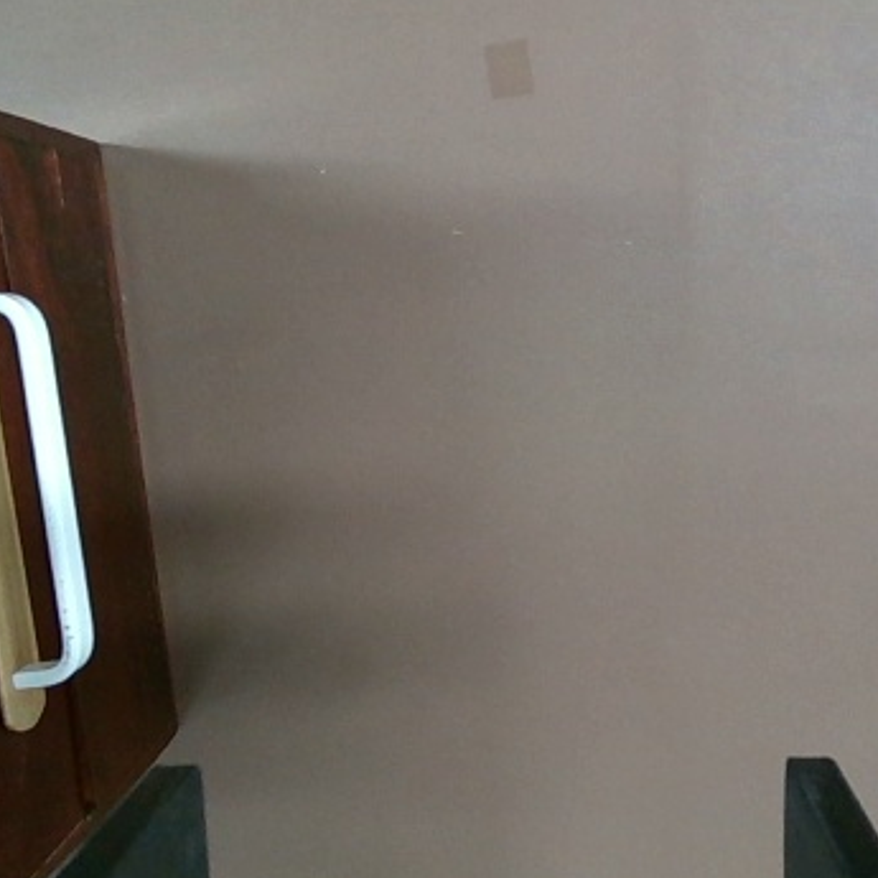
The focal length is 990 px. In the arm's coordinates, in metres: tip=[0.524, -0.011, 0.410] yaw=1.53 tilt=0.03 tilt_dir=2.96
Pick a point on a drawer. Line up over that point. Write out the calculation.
Drawer: pixel (34, 507)
Going straight down, the gripper lands at: (533, 412)
Offset right in the image ~ -0.222 m
Offset up in the image ~ -0.024 m
Image right, in the arm's axes = (cos(yaw), sin(yaw)) = (cos(1.53), sin(1.53)) = (0.041, 0.999)
Image up, in the arm's axes = (-sin(yaw), cos(yaw)) = (-0.999, 0.041)
Move = offset right * image right + offset up * image up = -0.222 * (0.041, 0.999) + (-0.024) * (-0.999, 0.041) = (0.015, -0.223) m
Target = tip + move = (0.524, -0.011) + (0.015, -0.223) = (0.539, -0.234) m
Distance to move = sqrt(0.015**2 + (-0.223)**2) = 0.224 m
Lined up already (within 0.02 m)? 0.224 >= 0.02, so no
